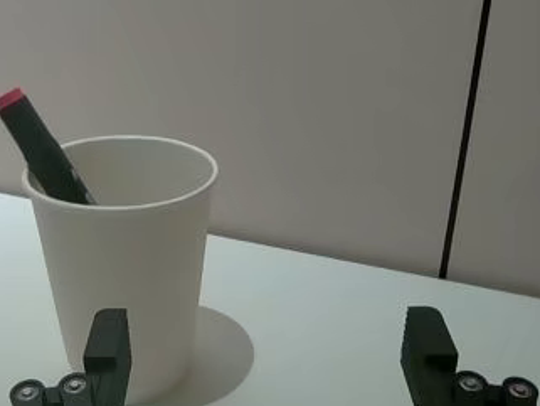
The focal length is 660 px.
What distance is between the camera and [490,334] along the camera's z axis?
1.304 feet

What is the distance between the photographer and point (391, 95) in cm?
41.5

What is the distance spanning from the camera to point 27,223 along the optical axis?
1.628ft

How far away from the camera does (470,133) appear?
0.411m

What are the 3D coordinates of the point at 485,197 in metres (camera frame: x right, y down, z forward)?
(0.134, -0.003, 0.424)

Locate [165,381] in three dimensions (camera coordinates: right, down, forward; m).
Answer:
(-0.051, 0.087, 0.323)

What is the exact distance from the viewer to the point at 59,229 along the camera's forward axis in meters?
0.270

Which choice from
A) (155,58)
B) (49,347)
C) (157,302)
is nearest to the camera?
(157,302)

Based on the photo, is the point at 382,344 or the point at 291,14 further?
the point at 291,14

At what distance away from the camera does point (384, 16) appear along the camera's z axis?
0.397 m

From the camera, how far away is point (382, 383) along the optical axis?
35.1cm

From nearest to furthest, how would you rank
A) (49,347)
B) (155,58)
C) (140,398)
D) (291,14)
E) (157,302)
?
1. (157,302)
2. (140,398)
3. (49,347)
4. (291,14)
5. (155,58)

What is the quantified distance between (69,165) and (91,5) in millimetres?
196

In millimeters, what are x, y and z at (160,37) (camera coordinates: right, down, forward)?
(-75, -113, 447)

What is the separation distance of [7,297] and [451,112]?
0.971 feet

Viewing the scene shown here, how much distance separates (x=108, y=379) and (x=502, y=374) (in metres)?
0.267

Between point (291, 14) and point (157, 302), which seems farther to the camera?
point (291, 14)

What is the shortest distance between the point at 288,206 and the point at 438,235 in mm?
103

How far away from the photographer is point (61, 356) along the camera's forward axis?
35.4 cm

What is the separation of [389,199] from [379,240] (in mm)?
32

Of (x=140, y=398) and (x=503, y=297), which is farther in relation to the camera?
(x=503, y=297)

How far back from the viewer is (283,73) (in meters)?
0.431

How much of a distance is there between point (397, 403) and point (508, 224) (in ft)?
0.496
